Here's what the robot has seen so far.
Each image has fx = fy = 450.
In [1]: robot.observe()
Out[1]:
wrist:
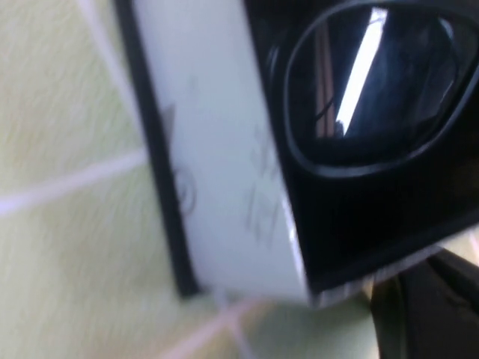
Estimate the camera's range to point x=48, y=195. 3.4 in
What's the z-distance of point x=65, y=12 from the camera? 3.6 in
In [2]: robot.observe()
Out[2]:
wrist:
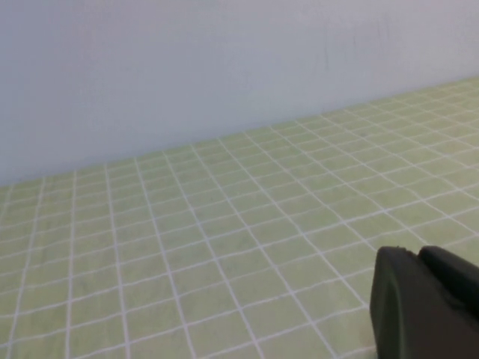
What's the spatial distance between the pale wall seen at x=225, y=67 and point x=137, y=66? 5.7 in
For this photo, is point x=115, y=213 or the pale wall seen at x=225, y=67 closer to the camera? point x=115, y=213
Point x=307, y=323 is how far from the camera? 14.8 in
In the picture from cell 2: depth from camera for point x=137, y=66 28.3 in
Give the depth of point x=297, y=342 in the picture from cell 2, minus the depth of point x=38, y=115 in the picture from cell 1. 10.7 in
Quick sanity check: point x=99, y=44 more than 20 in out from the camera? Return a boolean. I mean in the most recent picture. true
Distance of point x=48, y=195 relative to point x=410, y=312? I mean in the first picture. 2.7 in
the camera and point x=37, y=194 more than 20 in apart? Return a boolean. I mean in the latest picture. true
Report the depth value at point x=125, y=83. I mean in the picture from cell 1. 3.7 in
